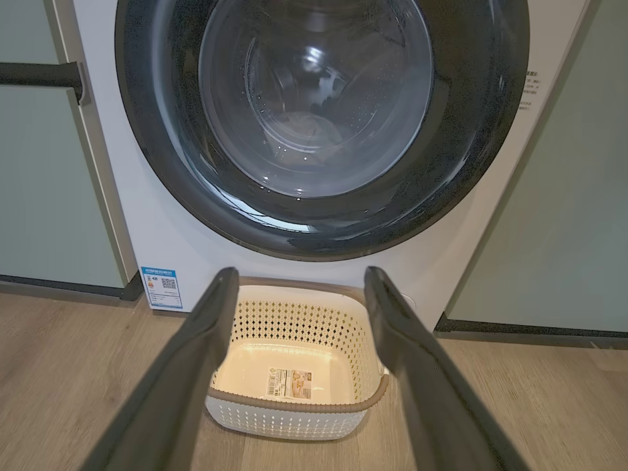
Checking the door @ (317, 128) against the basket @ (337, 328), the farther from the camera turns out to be the basket.
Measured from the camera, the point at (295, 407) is 41.6 cm away.
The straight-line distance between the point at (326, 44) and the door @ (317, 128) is 10.5 cm.
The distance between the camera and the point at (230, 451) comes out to 49.3 cm.
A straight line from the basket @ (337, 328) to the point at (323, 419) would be 20.2 cm long.
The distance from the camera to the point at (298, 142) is 46.5 cm.
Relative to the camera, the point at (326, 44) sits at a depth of 38.8 cm.
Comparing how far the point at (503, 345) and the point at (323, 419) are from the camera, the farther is the point at (503, 345).
